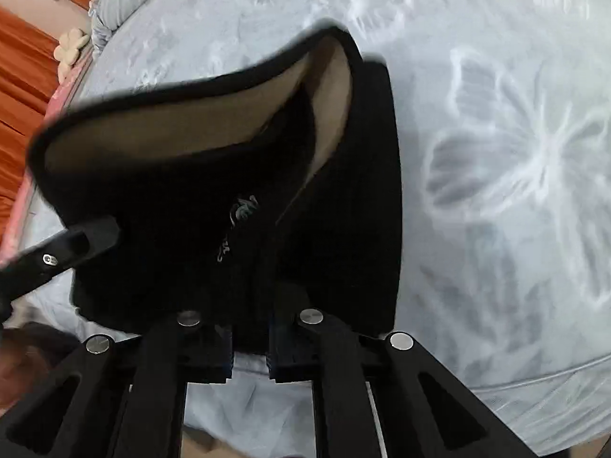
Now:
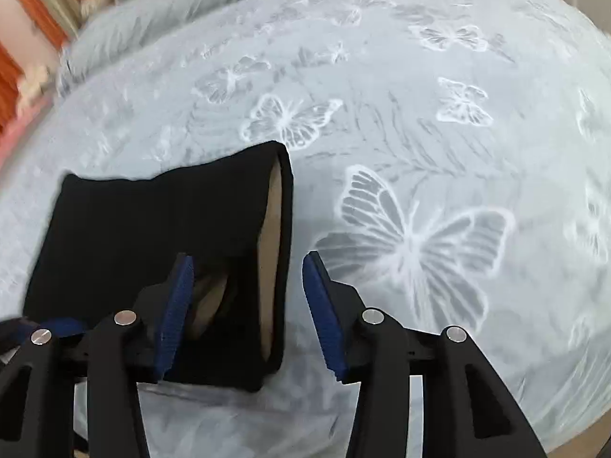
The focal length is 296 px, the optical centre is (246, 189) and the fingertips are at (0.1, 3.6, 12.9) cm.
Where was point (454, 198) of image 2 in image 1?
[581, 92]
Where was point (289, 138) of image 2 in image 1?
[367, 23]
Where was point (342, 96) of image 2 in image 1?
out of view
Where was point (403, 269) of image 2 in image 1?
[546, 181]
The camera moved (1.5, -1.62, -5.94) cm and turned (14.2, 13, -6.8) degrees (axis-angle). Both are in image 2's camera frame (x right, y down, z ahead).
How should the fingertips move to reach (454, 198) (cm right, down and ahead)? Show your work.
Same point in image 1: (581, 92)
Lens distortion: too large to triangulate
Estimated depth: about 17.6 cm
Right of the camera: about 15.1 cm
Down from the camera: about 0.7 cm
Offset = (right, down, depth) - fingertips = (15.1, 0.7, 17.6) - (0.1, 3.6, 12.9) = (15.0, -2.9, 4.7) cm
Between the fingers? no
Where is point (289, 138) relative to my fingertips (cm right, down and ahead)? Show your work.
Same point in image 1: (367, 23)
Lens distortion: too large to triangulate
Estimated depth: about 29.4 cm
Right of the camera: about 4.4 cm
Down from the camera: about -5.2 cm
Offset = (right, down, depth) - fingertips = (4.4, -5.2, 29.4) - (0.1, 3.6, 12.9) = (4.3, -8.8, 16.5) cm
Between the fingers? no
